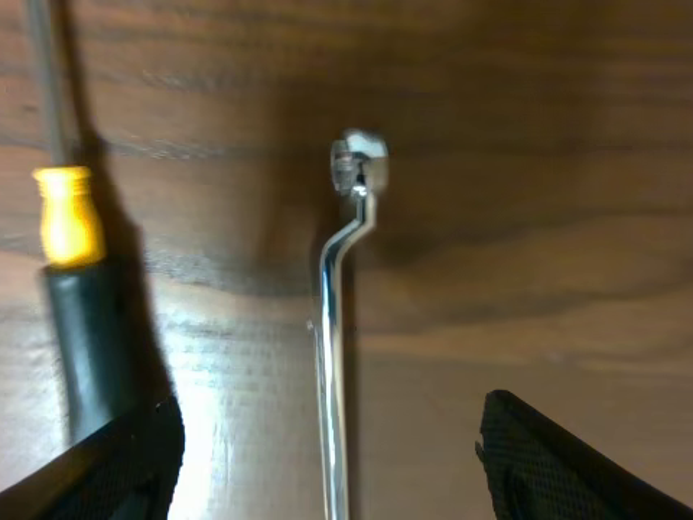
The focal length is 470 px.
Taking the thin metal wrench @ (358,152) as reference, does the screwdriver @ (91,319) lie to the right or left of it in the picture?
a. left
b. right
a. left
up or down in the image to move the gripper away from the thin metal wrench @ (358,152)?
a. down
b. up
a. down
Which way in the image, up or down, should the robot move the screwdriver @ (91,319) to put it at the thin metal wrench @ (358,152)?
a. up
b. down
a. up
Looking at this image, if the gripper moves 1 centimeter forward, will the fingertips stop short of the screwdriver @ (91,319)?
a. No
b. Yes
b. Yes
